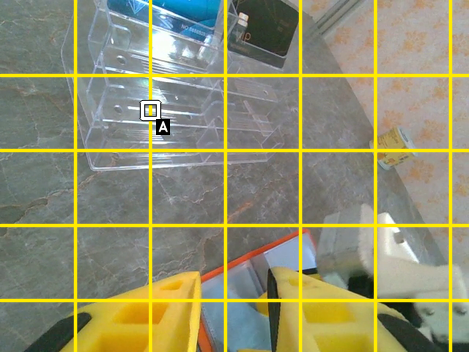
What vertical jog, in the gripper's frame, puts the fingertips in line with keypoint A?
up: 1.9 centimeters
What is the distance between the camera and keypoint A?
23.3 centimeters
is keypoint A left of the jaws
yes
